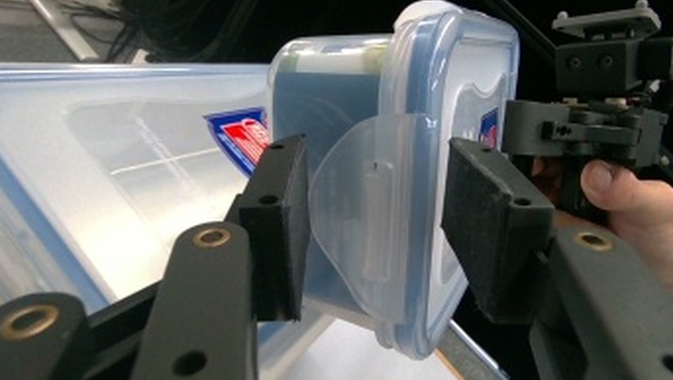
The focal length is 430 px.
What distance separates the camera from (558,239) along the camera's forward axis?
0.235ft

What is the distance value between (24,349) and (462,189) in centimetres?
8.5

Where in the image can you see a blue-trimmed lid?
(81, 173)

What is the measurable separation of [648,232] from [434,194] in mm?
173

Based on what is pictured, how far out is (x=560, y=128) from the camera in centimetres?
18.6

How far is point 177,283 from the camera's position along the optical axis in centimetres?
6.3

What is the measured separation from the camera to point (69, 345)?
55 millimetres

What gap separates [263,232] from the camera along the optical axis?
0.083 m

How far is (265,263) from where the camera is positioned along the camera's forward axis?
8.5cm

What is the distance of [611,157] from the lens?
20.2 cm

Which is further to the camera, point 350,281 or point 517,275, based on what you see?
point 350,281

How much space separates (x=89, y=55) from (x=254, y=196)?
1.689 meters

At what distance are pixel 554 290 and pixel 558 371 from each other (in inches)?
0.51

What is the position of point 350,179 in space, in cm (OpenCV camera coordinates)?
(0.4, -0.3, 13.4)

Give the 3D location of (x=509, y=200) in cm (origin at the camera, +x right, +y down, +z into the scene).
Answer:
(3.2, 0.2, 7.7)

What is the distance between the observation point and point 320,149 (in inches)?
5.58

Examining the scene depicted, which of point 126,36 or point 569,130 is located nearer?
point 569,130

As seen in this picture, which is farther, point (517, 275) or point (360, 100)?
point (360, 100)
